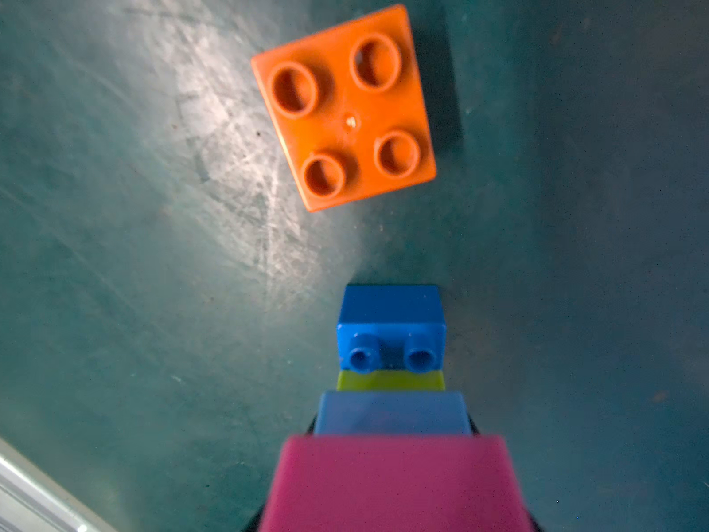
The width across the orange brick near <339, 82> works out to 3.3 centimeters.
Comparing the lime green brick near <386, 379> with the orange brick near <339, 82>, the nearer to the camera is the orange brick.
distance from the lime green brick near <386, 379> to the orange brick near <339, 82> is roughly 7.2 centimeters
